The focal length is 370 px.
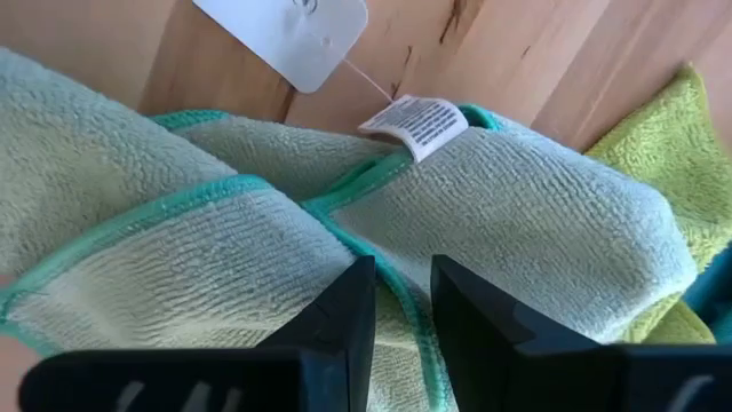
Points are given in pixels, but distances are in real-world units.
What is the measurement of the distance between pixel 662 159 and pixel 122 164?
8.42 inches

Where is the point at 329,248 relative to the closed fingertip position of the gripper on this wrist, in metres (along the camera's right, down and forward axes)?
(-0.022, -0.007, -0.004)

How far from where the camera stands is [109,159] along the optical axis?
0.313 feet

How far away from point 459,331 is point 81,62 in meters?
0.13

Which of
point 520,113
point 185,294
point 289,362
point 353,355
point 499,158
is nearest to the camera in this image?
point 289,362

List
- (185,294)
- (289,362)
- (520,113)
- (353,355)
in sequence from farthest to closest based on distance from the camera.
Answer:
(520,113) > (185,294) > (353,355) > (289,362)

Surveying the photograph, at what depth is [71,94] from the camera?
98 mm

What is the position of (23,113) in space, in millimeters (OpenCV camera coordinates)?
(-87, -23, 92)

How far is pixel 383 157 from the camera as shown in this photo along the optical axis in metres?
0.12

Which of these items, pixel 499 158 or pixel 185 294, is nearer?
pixel 185 294

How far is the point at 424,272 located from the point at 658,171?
133 millimetres

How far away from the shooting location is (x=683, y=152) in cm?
17.1

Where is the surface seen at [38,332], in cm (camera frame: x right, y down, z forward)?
(-9.7, 3.7, 10.7)

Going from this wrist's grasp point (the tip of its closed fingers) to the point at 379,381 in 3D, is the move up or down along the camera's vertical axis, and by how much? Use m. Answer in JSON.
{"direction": "down", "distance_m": 0.039}

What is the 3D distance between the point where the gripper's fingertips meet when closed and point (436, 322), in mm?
18

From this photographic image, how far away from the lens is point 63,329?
0.347 feet

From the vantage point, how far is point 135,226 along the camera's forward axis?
94 mm

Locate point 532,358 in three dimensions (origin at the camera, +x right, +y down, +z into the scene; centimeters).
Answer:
(2.3, 2.2, 5.3)

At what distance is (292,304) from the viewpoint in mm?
99

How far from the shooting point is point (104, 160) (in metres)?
0.10

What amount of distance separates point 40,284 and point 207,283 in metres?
0.05

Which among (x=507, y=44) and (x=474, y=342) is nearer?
(x=474, y=342)

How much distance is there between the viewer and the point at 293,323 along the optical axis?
0.07m

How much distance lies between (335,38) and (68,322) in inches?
4.64

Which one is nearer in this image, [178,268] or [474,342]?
[474,342]

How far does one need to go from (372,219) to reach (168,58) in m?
0.08

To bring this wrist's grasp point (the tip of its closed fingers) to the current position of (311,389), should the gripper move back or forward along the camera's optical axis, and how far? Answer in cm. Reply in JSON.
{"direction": "back", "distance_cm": 7.3}
